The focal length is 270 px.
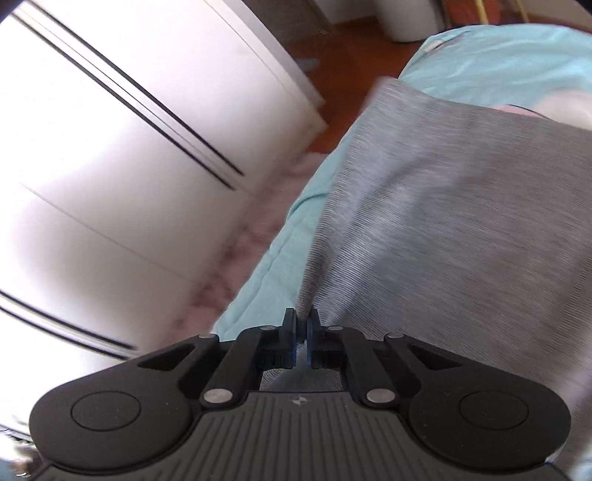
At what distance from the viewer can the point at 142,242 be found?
3.089 feet

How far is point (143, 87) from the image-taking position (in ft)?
2.394

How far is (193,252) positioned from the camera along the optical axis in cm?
109.8

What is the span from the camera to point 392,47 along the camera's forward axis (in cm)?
130.2

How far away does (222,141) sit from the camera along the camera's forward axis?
3.321 feet

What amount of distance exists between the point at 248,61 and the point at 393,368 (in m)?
1.198

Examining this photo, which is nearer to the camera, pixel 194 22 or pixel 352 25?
pixel 194 22

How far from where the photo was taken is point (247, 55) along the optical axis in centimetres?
91.6

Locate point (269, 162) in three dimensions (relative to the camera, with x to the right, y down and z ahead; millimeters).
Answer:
(-131, -386, 1184)

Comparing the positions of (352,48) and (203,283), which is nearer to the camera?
(203,283)

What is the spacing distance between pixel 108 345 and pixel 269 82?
1.331m

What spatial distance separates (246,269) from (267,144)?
0.544 meters

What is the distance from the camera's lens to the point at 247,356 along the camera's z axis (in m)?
0.075

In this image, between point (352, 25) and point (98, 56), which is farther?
point (352, 25)

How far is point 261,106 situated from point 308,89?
280 mm

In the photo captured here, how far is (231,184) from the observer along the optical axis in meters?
1.104

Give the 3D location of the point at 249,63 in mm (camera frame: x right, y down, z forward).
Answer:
(-201, -765, 939)

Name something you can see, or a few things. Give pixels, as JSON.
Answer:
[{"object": "sheet", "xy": [273, 266]}, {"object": "grey pants", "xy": [444, 229]}]
